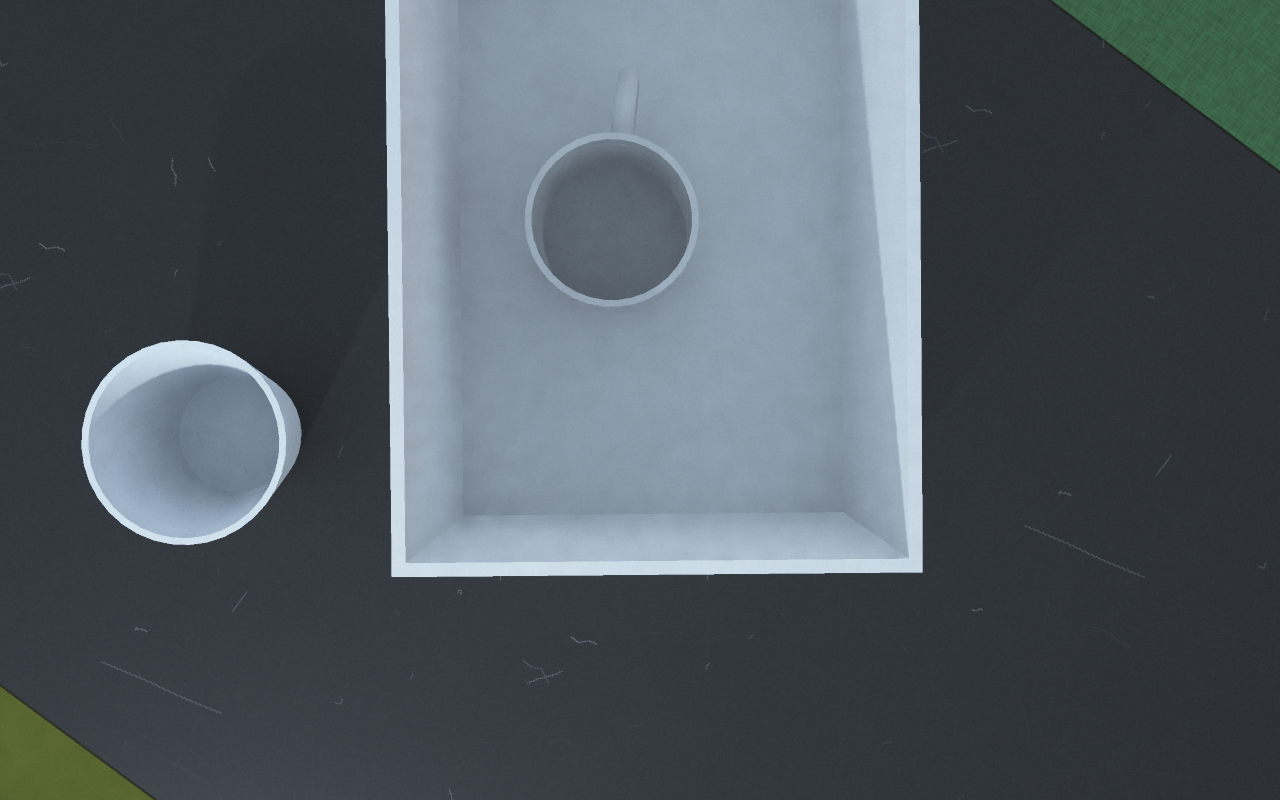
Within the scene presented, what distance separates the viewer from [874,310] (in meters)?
0.755

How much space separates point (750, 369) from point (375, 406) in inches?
7.42

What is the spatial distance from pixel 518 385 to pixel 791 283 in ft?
0.477

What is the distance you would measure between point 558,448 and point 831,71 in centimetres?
23.2

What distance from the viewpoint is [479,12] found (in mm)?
876

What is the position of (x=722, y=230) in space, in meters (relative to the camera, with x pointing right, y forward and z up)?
(0.041, 0.878, 0.084)

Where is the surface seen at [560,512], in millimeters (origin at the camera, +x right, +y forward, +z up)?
(-40, 881, -56)

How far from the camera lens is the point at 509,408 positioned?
0.880m

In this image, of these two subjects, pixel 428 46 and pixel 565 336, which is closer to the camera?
pixel 428 46

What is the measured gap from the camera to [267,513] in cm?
88.4

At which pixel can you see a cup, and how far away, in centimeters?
(187, 441), 87.9 centimeters

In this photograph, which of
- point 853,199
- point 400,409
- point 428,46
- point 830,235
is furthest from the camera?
point 830,235

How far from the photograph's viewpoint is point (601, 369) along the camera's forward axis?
0.879 m

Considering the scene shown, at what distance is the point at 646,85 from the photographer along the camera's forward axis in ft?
2.877

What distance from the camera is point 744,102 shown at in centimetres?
87.7

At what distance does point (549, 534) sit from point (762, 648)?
163mm

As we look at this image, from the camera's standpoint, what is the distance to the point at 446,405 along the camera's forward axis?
0.808 metres

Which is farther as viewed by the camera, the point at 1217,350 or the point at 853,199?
the point at 1217,350
